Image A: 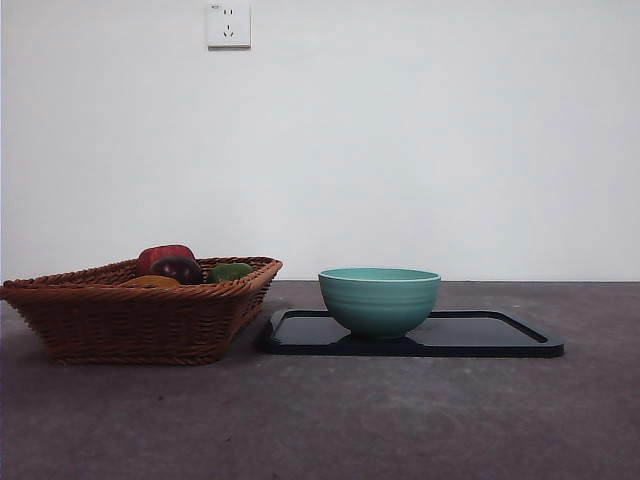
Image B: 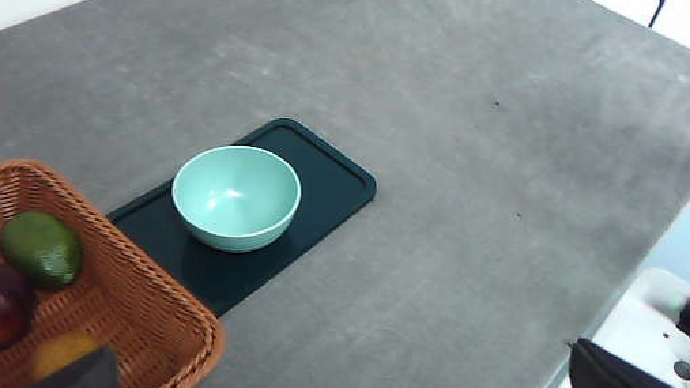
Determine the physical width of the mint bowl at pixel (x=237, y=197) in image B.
4.8 in

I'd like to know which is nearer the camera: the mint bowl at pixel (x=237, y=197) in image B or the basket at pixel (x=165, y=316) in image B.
The basket

